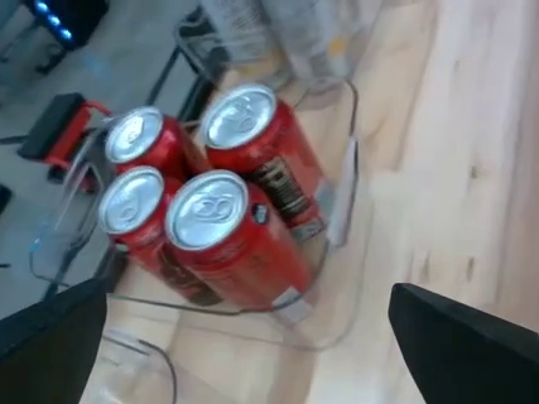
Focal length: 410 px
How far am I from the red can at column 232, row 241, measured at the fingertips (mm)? Around 116 millimeters, I'd say.
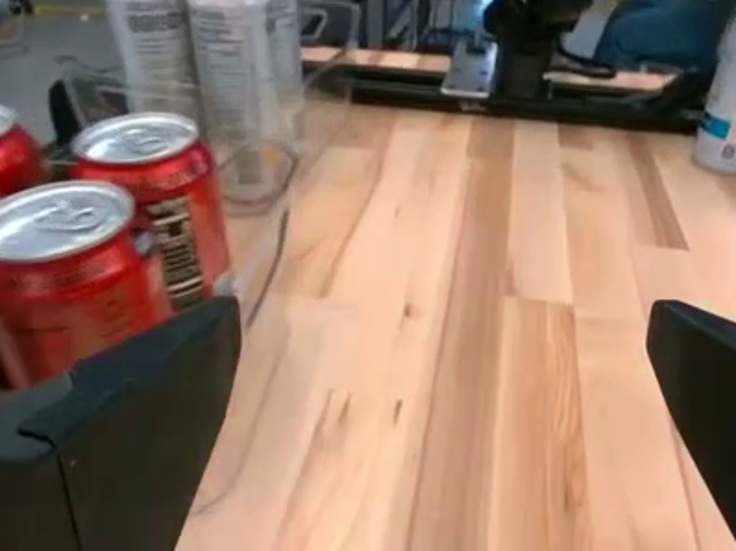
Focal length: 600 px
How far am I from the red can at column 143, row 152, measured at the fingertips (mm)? Around 205 millimeters, I'd say.
